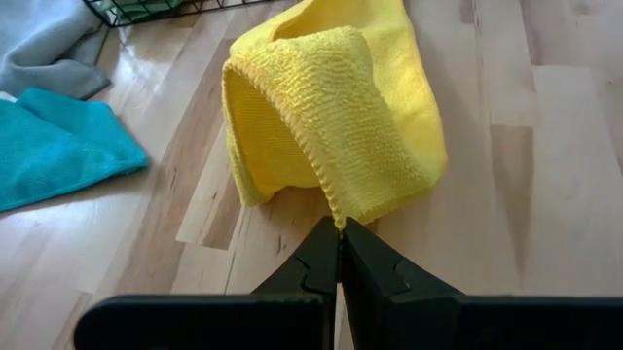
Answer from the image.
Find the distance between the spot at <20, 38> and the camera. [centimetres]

35.2 cm or so.

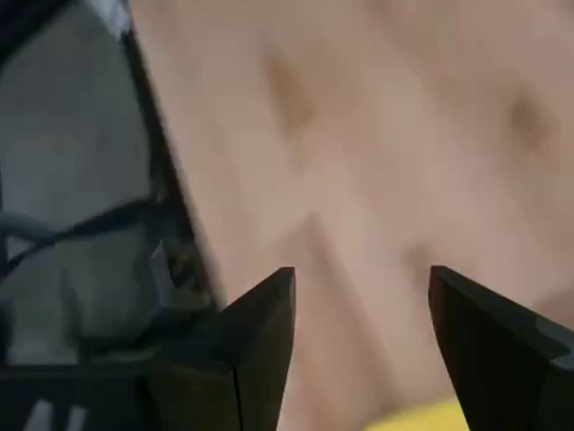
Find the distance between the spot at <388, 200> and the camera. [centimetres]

26.0 cm or so.

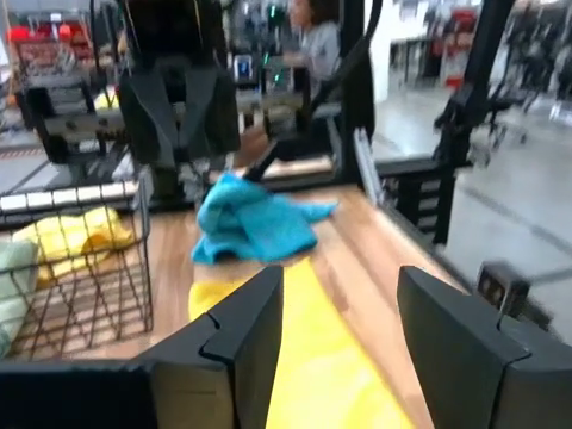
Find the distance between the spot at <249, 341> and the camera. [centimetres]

6.6 cm or so.

